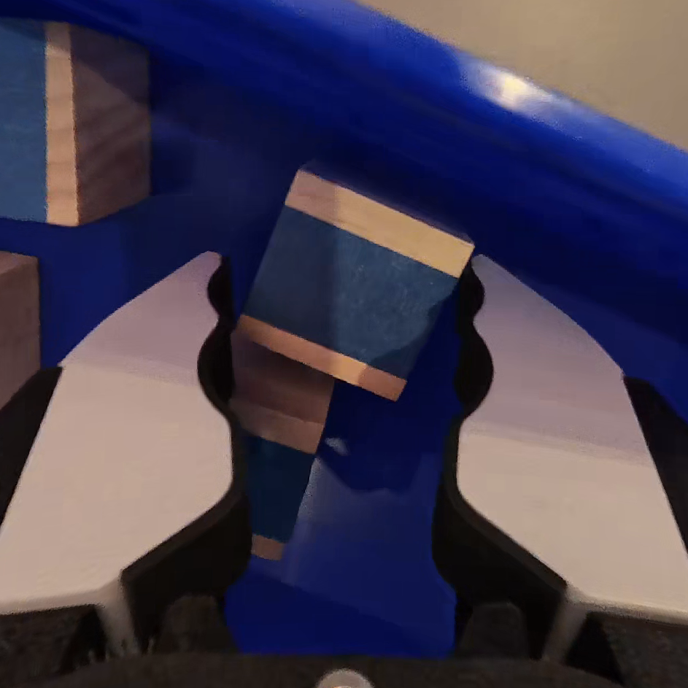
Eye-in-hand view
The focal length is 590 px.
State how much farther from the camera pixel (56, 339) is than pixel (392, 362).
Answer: ~5.0 centimeters
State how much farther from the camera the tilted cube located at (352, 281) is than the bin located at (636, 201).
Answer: ~6.3 centimeters
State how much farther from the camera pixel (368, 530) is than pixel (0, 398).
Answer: ~2.9 centimeters
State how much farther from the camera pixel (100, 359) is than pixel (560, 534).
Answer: ~2.4 centimeters
